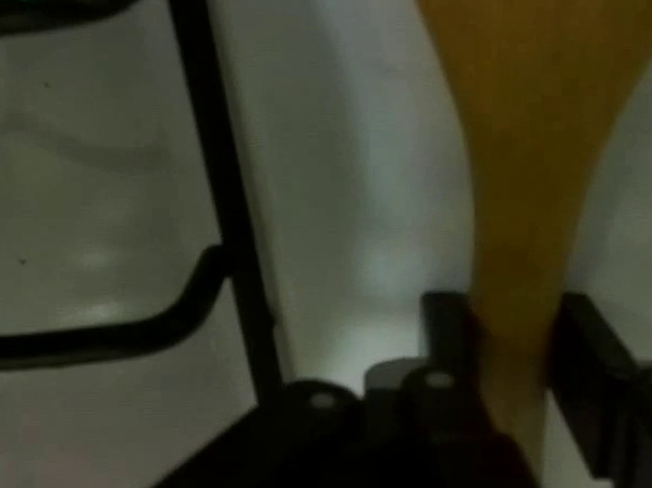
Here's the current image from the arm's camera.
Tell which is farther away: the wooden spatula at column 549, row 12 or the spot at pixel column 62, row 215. spot at pixel column 62, row 215
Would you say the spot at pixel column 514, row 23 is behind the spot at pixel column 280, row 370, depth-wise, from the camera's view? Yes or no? no
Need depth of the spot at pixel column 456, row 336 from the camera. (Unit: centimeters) 14.5
